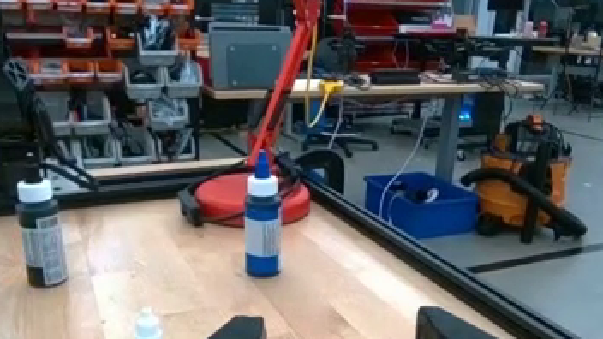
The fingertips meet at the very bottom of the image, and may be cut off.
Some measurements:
Input: How far is the small bottle located at column 264, row 202 displaced sideways from the gripper fingers? (Unit: meters) No need to be exact.
Output: left by 0.03
Input: Compute the distance along the gripper's forward axis from the finger tips to the round cap located at column 33, row 190. (Unit: meters) No need to be exact.
Output: 0.37
Input: Checking alignment with the round cap located at column 33, row 190: does the arm go left or right?
Output: left
Input: The small bottle located at column 264, row 202 — how far ahead of the fingertips along the approach axis? (Unit: meters) No need to be exact.
Output: 0.39
